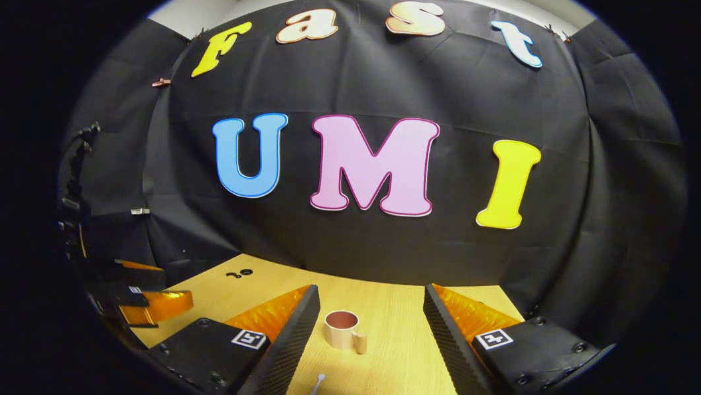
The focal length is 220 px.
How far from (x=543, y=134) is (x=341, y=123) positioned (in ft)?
2.144

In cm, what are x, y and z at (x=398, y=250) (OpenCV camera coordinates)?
(14.7, 18.7, 63.2)

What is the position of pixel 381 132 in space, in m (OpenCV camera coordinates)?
(0.085, -0.207, 0.570)

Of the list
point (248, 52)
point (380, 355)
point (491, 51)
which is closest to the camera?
point (380, 355)

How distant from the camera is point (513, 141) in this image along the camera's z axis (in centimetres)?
47.6

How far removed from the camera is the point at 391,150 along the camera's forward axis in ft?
1.869

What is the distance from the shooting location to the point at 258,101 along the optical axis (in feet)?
2.024

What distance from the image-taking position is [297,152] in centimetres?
62.7

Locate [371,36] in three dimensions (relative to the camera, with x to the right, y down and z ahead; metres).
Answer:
(0.053, -0.606, 0.514)

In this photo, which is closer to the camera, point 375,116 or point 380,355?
point 380,355

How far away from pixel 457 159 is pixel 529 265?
20.36 inches

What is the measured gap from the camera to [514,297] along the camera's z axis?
55.7cm

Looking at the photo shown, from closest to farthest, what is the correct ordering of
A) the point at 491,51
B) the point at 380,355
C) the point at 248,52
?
the point at 380,355 < the point at 491,51 < the point at 248,52

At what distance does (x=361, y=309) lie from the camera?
55.2 cm

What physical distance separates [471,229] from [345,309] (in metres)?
0.463

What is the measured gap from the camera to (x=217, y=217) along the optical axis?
77.0cm

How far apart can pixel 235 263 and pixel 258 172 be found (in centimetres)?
48.9

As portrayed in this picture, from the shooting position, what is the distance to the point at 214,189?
0.733 m

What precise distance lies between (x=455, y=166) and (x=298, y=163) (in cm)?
46.2

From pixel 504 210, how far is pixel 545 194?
0.176 metres

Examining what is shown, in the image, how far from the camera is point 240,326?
8.1cm

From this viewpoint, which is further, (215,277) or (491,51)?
(215,277)

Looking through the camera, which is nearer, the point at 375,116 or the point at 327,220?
the point at 375,116
